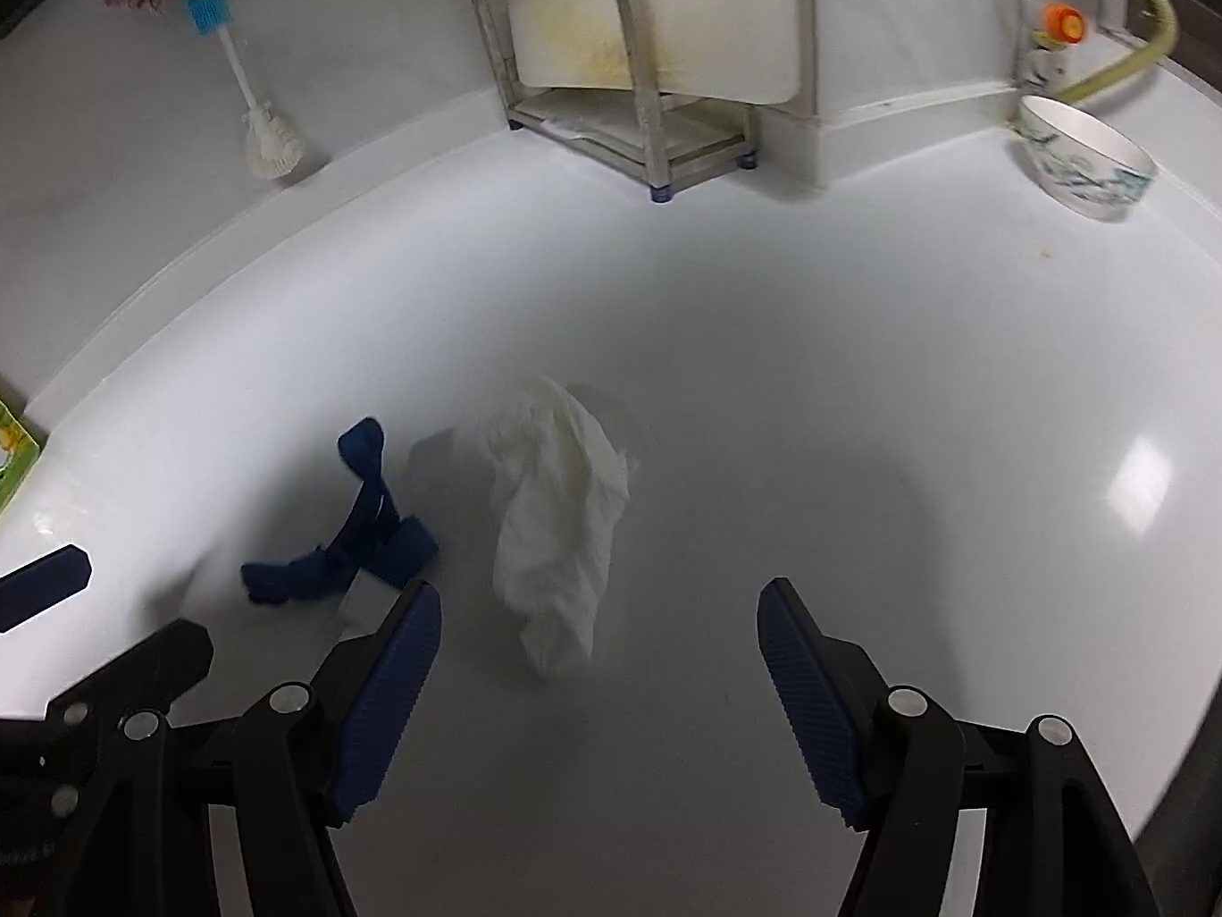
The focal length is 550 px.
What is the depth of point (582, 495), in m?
0.160
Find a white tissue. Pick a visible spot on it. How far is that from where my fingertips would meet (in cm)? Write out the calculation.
Where the fingertips would meet: pixel (604, 614), depth: about 12.9 cm
White tissue: pixel (563, 486), depth: about 16.0 cm
Forward = object depth - fingertip depth = 16.0 - 12.9 = 3.1 cm
Right of the fingertips: about -1.2 cm
Down from the fingertips: about -3.0 cm
Distance = sqrt(forward^2 + right^2 + down^2) = sqrt(3.1^2 + (-1.2)^2 + (-3.0)^2) = 4.5 cm
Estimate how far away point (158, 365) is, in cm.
31.9
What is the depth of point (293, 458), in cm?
22.7
